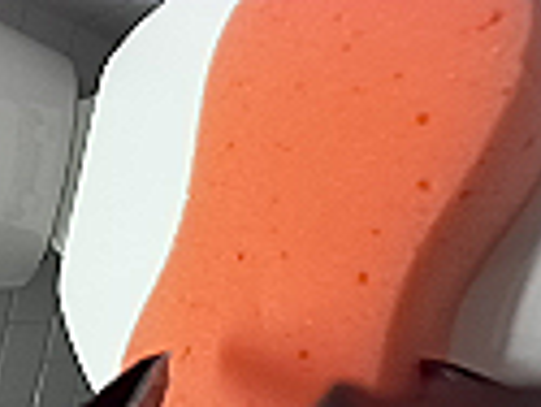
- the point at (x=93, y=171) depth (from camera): 0.368 m
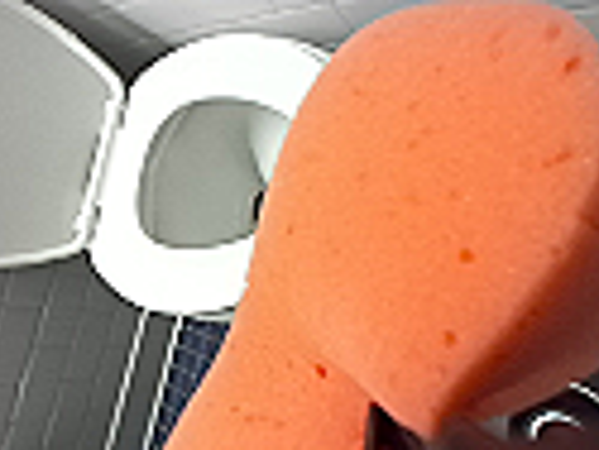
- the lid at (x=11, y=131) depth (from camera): 0.604 m
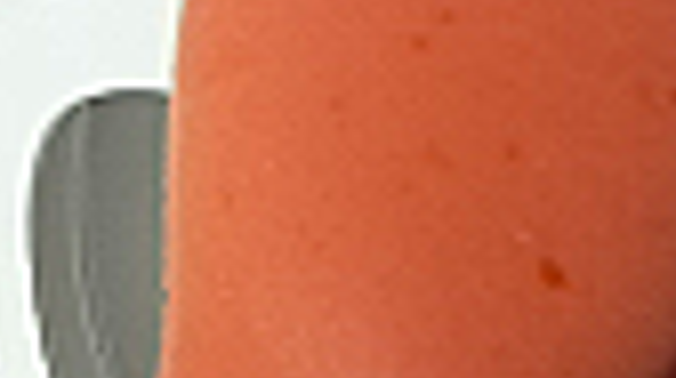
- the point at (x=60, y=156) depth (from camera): 0.405 m
